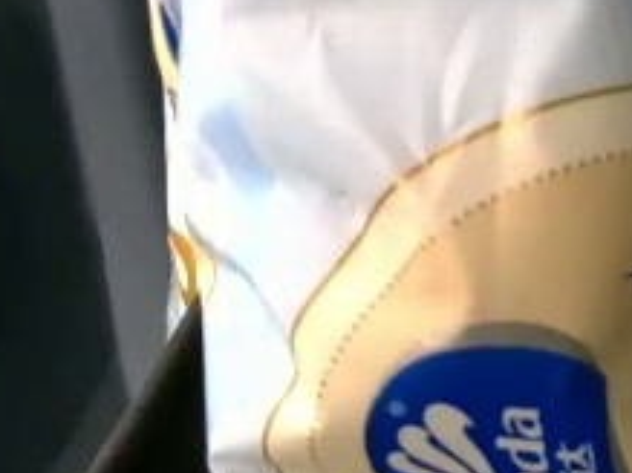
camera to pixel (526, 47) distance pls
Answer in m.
Around 0.062 m
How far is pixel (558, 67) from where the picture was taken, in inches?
Around 2.4 in
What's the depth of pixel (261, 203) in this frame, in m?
Around 0.073 m
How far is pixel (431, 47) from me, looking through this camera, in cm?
Around 6.5 cm
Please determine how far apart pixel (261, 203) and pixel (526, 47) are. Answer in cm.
Around 2.3 cm
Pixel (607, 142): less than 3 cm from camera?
No
